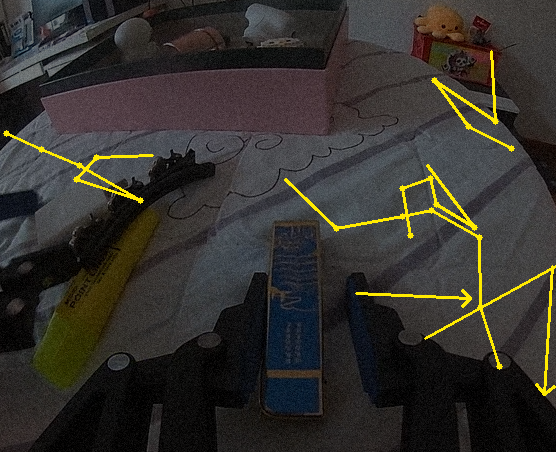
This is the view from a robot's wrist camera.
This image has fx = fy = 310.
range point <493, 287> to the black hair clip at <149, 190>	170 millimetres
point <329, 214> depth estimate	143 millimetres
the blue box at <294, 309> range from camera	100 millimetres
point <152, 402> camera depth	68 millimetres
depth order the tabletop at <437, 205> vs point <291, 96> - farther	point <291, 96>
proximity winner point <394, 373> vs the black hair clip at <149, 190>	point <394, 373>
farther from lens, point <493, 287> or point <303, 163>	point <303, 163>
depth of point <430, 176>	152 millimetres
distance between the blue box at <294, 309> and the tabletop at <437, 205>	92 millimetres
